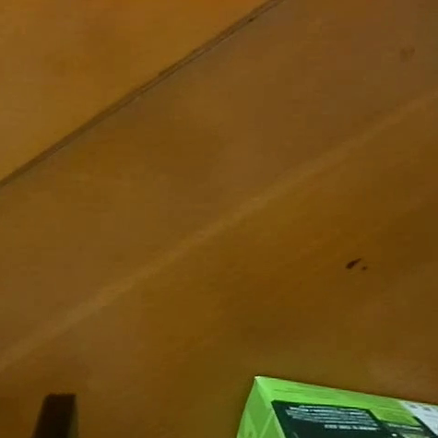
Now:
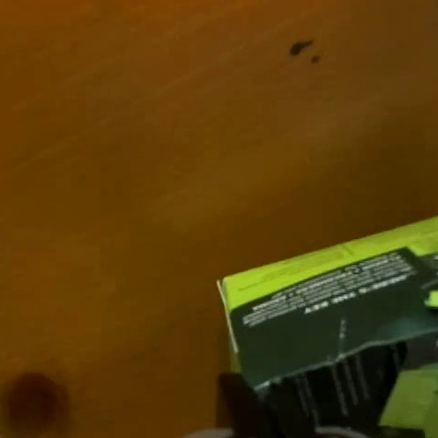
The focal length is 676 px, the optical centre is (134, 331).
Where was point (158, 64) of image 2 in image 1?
[262, 288]
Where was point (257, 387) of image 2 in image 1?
on the gripper
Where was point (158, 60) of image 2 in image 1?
[262, 286]
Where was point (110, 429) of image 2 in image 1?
out of view
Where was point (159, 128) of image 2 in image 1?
[267, 322]
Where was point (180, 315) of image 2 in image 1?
hidden
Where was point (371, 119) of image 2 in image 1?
[407, 296]
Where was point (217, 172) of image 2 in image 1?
[307, 342]
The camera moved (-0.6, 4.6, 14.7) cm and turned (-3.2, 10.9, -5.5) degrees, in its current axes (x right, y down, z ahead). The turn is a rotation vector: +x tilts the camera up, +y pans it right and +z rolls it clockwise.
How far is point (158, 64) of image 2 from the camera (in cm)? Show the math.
Match in image 1: (262, 288)
Lens distortion: small
Without the rotation = (262, 288) rotated by (3.2, -10.9, 5.5) degrees = (138, 257)
Parallax in y = 257 − 64 = 193 px
Pixels from centre = 257 − 331 = -74 px
Depth = (focal length × move down − pixels from centre × move ahead) ÷ parallax = (676 × 4.6 − (-74) × 14.7) ÷ 193 = (3109.6 − (-1087.8)) ÷ 193 = 4197.4 ÷ 193 = 21.7 cm
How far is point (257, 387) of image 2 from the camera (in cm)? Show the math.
Match in image 1: it moves with the camera, so can't triangulate
Depth ≈ 15.4 cm
